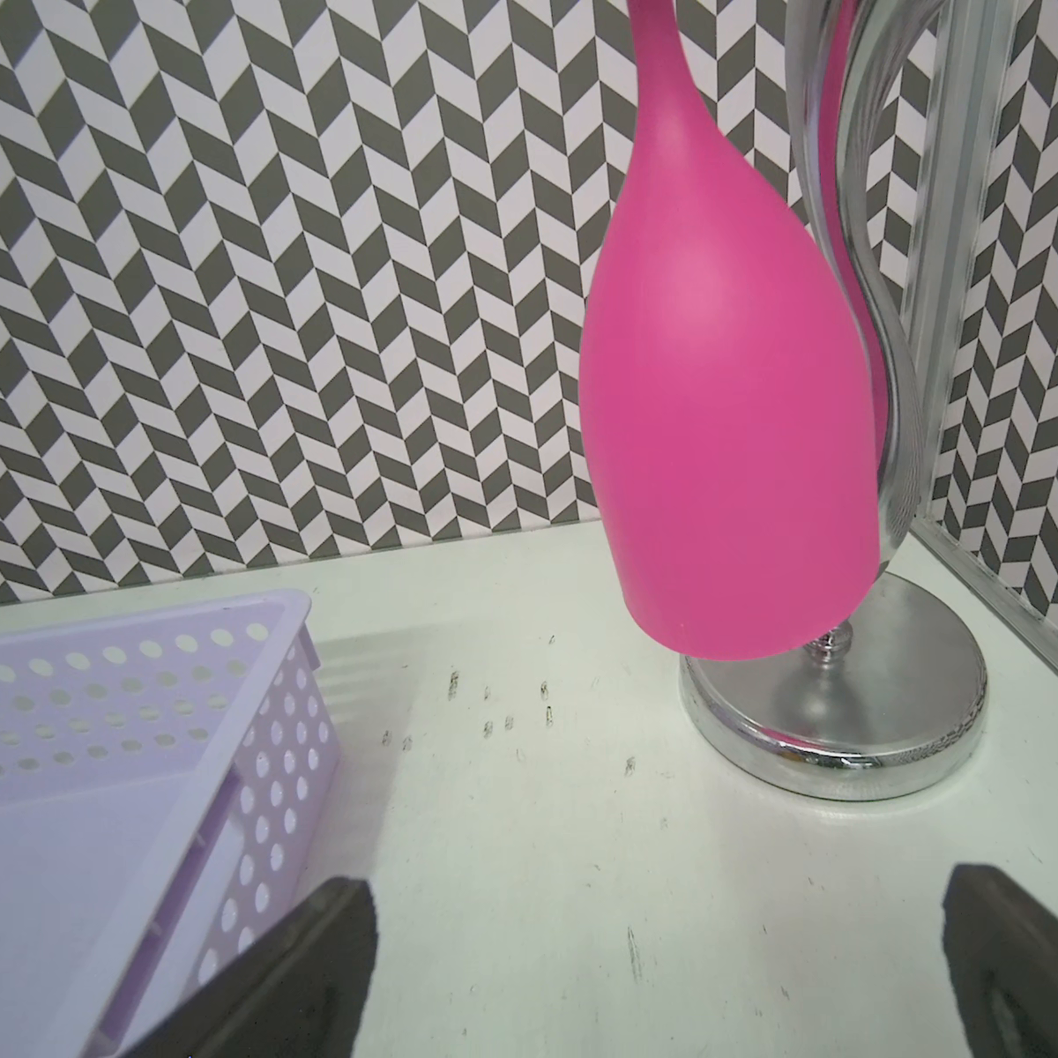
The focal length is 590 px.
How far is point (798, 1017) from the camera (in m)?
0.191
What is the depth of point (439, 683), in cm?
32.9
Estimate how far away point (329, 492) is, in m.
0.456
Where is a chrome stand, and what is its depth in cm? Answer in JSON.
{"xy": [830, 732], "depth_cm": 25.7}
